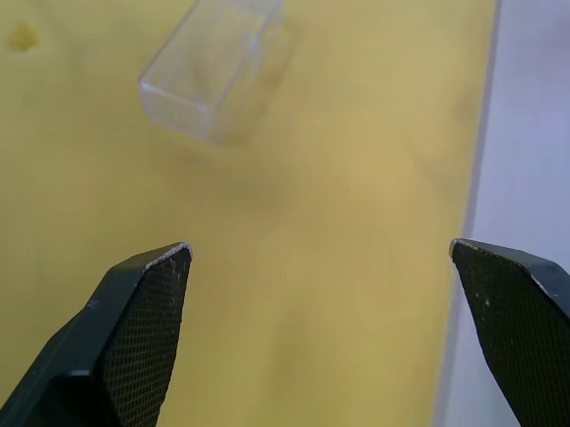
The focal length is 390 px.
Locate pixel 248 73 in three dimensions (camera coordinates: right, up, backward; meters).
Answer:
(-0.019, 0.072, -0.197)

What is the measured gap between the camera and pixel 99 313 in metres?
0.063

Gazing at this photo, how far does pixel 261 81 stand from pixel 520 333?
0.164 meters

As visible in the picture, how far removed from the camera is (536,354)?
6.7cm

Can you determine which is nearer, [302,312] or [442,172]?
[302,312]

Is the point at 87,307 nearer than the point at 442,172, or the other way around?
the point at 87,307

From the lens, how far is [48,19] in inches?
7.49

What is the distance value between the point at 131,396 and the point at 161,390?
15mm

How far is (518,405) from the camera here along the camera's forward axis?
7.3cm

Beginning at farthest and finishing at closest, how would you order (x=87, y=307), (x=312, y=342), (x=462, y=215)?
(x=462, y=215) > (x=312, y=342) > (x=87, y=307)

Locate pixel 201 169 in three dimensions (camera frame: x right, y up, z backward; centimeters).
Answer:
(-3.6, 1.9, -16.6)

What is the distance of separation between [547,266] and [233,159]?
0.129m

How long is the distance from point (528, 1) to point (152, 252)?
0.335 m

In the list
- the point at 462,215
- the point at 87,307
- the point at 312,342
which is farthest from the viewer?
the point at 462,215

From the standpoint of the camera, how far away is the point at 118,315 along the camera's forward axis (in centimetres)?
6.2

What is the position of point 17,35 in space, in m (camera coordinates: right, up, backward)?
(-0.127, 0.084, -0.181)

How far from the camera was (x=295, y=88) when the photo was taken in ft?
0.651

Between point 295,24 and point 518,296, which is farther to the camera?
point 295,24

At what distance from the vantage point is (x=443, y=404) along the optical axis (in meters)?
0.141

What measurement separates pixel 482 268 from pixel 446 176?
0.122 meters

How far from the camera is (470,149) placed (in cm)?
21.1

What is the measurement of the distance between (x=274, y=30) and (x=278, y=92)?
47mm

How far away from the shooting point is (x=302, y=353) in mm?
136
